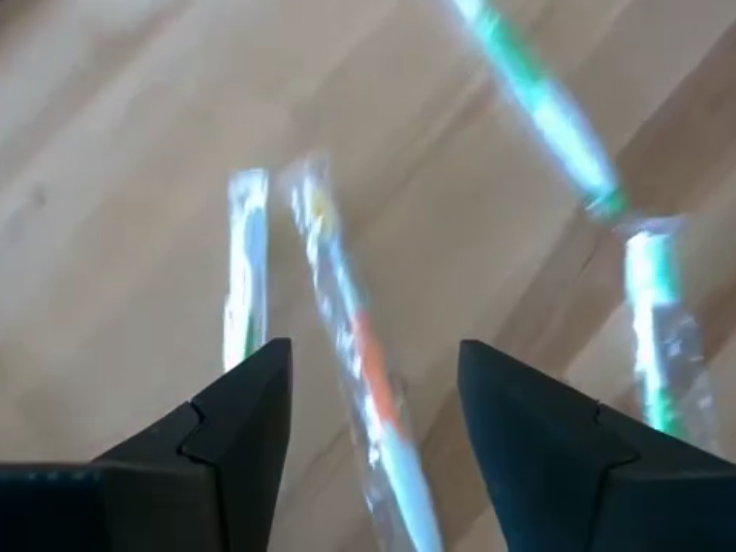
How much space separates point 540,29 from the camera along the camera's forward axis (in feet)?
0.989

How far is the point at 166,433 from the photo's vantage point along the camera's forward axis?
0.063 meters

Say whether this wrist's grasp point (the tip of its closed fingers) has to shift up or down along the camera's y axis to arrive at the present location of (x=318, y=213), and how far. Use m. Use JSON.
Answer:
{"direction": "up", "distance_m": 0.054}

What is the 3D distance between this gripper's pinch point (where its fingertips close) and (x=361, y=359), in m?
0.147

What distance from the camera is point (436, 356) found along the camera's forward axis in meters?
0.257

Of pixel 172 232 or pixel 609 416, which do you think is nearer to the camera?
pixel 609 416

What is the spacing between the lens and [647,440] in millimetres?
66

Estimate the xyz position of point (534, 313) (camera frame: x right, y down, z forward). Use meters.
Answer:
(0.085, 0.019, 0.264)

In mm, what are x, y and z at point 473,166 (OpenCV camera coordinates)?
(58, -61, 281)

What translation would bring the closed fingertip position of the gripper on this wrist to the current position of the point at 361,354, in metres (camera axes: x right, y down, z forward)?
(-0.005, 0.020, 0.146)

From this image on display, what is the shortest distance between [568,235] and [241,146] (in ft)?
0.609

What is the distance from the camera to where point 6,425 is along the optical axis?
0.235m

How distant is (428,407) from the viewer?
0.820 ft

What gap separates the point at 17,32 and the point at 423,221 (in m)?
0.271

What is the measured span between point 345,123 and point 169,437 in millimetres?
247

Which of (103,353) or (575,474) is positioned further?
(103,353)

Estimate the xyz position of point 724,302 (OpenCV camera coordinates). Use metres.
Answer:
(0.184, 0.014, 0.270)

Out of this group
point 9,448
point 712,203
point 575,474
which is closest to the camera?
point 575,474

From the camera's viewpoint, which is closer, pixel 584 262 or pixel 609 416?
pixel 609 416

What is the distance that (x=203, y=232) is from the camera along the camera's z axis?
0.869 feet

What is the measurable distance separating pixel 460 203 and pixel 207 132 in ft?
0.486

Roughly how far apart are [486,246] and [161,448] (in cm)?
23.3

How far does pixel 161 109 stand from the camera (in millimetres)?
280

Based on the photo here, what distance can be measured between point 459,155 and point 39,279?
240 millimetres

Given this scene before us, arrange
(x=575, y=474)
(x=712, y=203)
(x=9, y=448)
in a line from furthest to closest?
(x=712, y=203) > (x=9, y=448) > (x=575, y=474)

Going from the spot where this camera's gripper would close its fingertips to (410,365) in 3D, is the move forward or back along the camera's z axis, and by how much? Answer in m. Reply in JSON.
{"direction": "forward", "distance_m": 0.145}

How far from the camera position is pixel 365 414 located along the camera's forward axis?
9.81 inches
